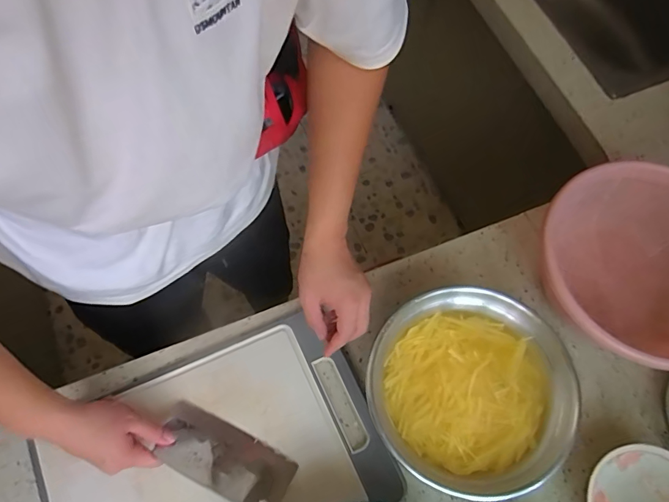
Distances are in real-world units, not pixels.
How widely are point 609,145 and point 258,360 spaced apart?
27.22 inches

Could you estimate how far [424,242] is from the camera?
157.3 cm

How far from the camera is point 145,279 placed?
57.4 centimetres

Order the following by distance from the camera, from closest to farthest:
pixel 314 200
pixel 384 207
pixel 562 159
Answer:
pixel 314 200, pixel 562 159, pixel 384 207

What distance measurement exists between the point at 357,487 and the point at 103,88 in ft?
1.639

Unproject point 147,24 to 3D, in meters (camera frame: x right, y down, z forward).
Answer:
(-0.103, -0.122, 0.261)

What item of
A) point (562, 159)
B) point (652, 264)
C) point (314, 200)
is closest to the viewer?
point (314, 200)

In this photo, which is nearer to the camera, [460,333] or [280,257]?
[460,333]

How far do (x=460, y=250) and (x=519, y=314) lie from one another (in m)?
0.164

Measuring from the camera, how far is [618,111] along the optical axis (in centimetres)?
82.4

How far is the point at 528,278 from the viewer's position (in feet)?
2.243

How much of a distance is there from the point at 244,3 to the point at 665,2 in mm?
1147

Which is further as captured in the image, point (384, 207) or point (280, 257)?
point (384, 207)

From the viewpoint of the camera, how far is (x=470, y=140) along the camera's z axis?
1130 millimetres

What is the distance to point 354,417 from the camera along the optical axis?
58.3 cm

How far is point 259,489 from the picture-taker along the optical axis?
51.7 centimetres

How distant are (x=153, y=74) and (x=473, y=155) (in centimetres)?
96.1

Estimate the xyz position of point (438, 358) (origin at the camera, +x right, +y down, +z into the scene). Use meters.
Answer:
(0.138, 0.145, 0.575)

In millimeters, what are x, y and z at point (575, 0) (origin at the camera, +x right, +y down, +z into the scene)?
(598, -608, 1190)

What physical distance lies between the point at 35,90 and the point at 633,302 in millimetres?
760

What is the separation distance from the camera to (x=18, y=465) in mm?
545

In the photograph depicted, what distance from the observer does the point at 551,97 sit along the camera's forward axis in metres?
0.876

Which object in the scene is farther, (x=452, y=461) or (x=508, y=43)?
(x=508, y=43)
